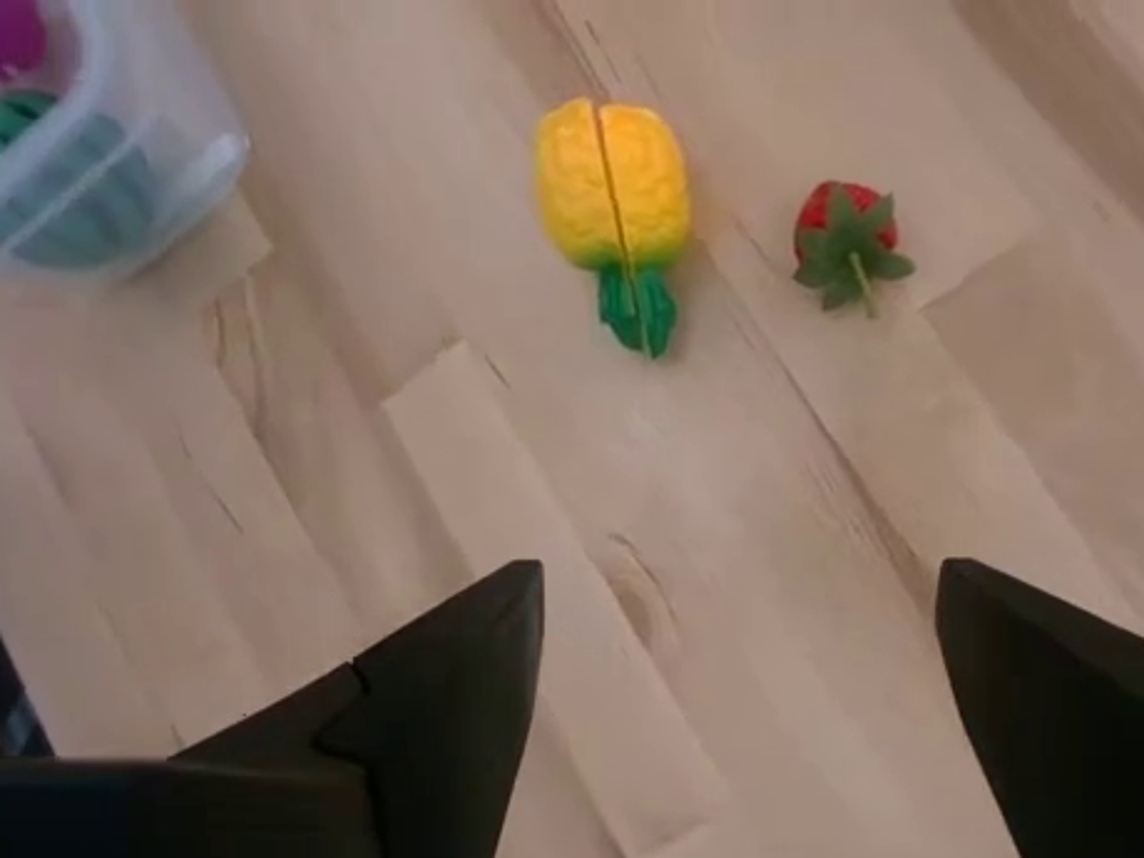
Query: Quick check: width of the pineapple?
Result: 4.4 cm
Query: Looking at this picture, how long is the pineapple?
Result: 7.0 cm
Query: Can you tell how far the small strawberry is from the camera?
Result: 24.1 cm
